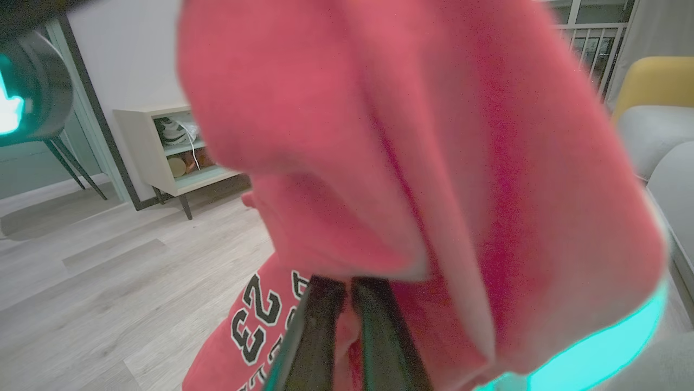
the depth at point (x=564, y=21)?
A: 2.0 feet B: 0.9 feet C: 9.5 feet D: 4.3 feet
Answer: C
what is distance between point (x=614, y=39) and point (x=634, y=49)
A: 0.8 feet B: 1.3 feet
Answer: A
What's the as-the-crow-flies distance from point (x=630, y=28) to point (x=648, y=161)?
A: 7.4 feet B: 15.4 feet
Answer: A
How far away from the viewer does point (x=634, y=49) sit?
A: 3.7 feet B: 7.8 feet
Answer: B
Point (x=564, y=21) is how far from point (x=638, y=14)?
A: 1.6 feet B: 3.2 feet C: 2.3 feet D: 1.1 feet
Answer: C
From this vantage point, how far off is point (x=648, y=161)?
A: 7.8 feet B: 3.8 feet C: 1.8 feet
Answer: B
